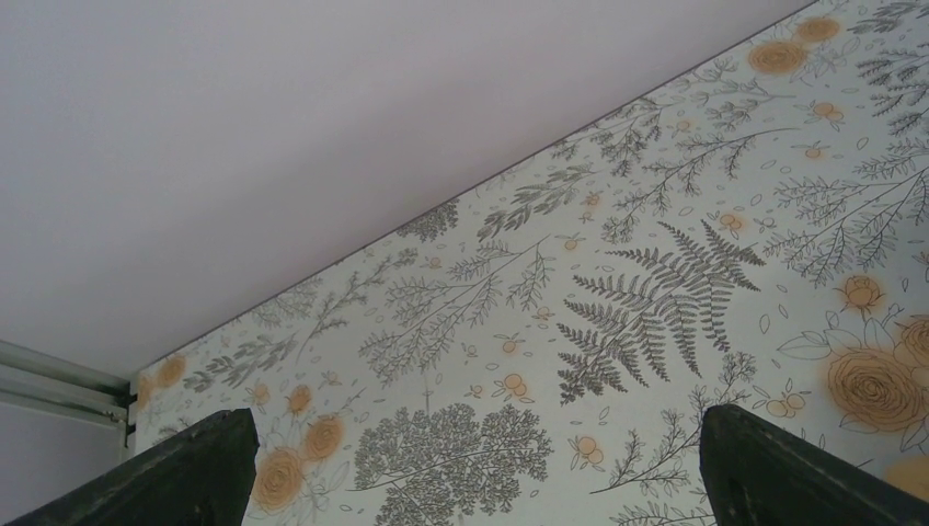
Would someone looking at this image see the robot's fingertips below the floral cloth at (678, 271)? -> yes
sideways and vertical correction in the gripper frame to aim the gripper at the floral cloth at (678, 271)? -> 13.6 cm to the right, then 6.6 cm down
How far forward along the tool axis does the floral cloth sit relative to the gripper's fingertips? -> 21.1 cm
